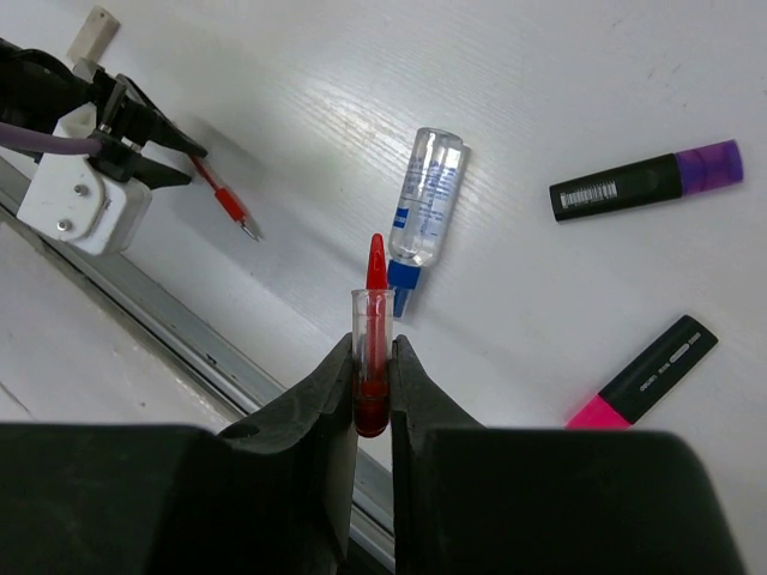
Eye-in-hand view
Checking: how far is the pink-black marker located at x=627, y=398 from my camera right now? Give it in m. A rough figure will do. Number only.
0.29
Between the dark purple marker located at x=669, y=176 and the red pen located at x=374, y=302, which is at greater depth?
dark purple marker
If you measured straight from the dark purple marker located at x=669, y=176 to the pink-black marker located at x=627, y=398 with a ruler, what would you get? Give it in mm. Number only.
135
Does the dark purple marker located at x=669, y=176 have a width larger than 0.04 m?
no
